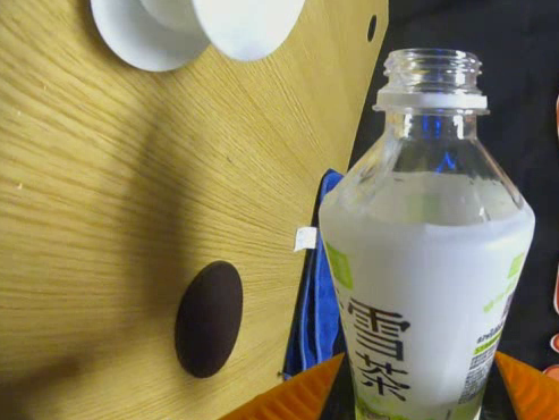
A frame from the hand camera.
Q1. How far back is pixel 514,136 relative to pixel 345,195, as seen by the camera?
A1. about 0.416 m

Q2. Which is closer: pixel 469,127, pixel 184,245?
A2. pixel 469,127

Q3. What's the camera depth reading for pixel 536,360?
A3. about 0.402 m

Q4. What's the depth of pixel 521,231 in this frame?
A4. about 0.070 m

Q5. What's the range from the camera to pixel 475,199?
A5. about 0.074 m

